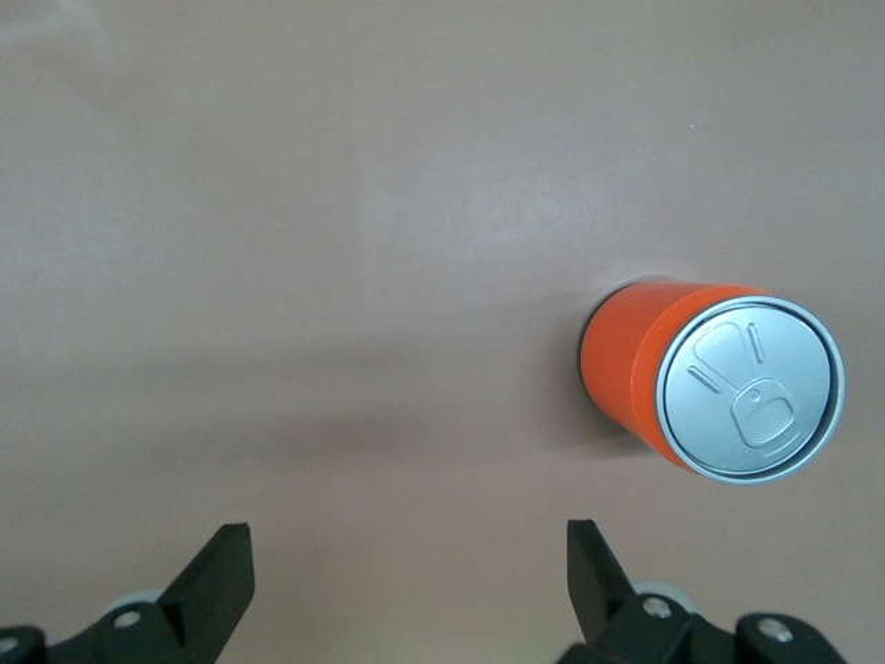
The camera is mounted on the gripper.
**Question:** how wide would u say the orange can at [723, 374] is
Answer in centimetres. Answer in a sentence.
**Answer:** I'd estimate 16.8 cm.

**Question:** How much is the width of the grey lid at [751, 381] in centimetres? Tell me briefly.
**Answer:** About 16.4 cm across.

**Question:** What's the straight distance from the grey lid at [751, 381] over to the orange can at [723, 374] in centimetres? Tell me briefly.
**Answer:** Just about 2.6 cm.

